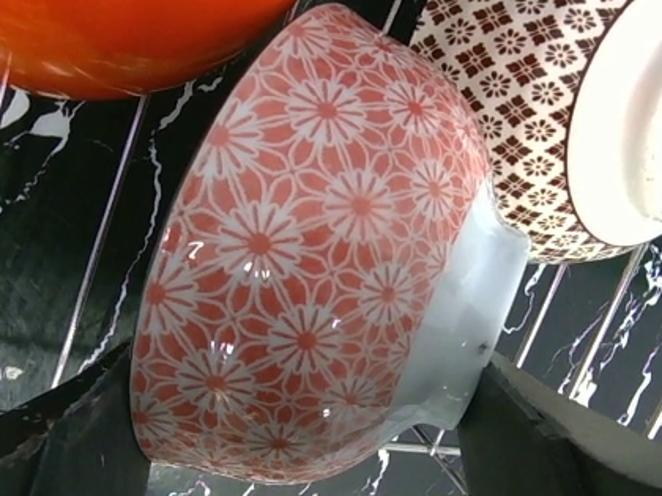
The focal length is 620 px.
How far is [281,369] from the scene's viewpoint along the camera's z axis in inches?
4.01

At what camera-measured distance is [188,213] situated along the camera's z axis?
9.8 cm

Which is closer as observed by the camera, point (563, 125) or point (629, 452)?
point (629, 452)

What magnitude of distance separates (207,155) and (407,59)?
0.05 metres

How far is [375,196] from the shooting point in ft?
0.34

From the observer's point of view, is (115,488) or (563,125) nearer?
(115,488)

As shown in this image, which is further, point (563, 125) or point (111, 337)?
point (111, 337)

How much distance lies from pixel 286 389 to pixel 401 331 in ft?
0.07

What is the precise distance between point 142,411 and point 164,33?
0.07 meters

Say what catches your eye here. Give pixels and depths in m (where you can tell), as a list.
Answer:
- brown net bowl [546, 30]
- red flower-patterned bowl [309, 251]: 0.100 m

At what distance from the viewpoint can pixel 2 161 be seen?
0.16 meters

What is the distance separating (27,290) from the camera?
0.17 meters

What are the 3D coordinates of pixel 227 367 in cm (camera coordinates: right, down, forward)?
(-1.7, 2.0, 10.1)

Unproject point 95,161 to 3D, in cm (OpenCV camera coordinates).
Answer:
(-6.7, -2.4, 17.3)

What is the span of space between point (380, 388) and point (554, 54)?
11.0 centimetres

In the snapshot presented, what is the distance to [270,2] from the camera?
0.12m

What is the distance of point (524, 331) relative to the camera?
0.968 feet

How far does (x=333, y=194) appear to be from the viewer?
10.2cm
